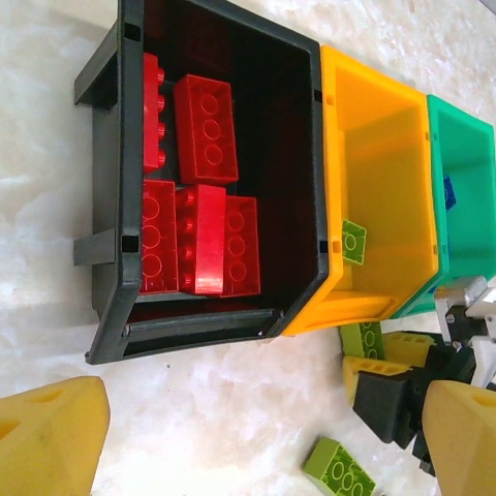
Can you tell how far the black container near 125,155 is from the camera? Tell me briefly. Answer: Its depth is about 0.167 m.
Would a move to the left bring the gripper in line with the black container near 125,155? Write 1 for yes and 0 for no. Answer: 1
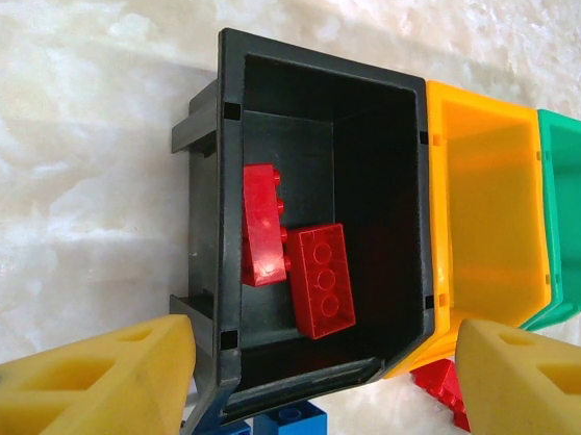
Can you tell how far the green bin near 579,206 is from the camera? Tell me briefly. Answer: Its depth is about 0.375 m.
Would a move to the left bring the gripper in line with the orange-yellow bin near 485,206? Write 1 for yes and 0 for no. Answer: 0
